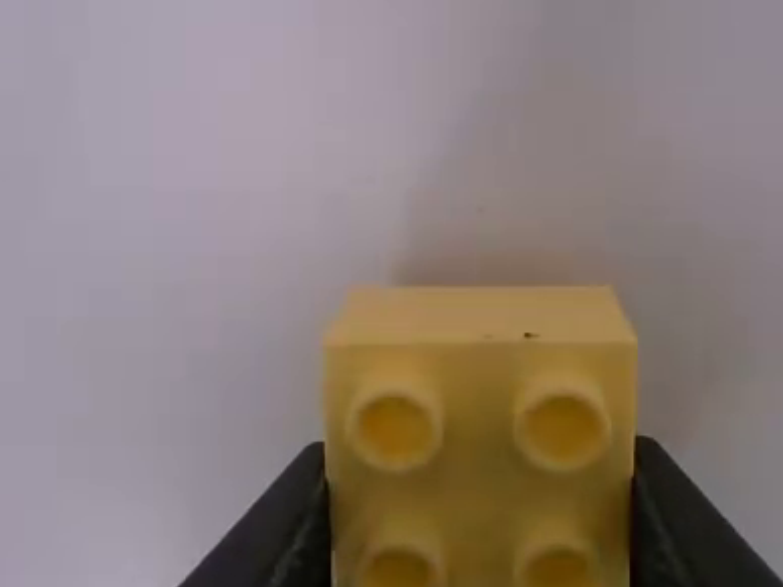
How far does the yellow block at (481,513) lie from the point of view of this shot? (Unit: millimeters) 81
